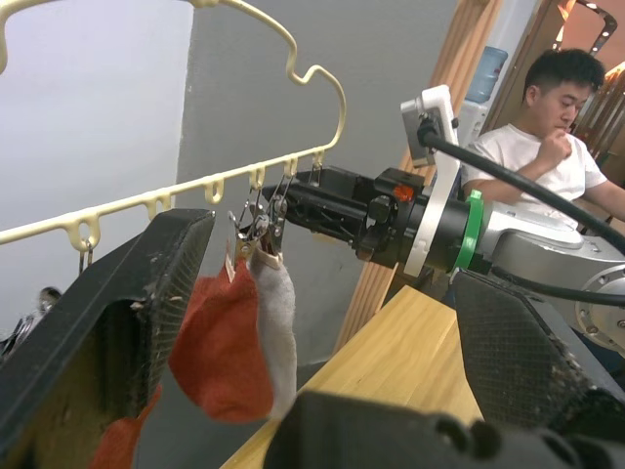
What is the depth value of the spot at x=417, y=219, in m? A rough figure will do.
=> 0.23
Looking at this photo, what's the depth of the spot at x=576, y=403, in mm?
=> 60
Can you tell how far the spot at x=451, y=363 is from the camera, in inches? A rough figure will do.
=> 19
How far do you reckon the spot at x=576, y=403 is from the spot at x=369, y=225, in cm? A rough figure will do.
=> 17
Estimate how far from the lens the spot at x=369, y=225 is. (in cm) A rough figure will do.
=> 23
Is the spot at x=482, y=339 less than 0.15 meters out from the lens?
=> yes
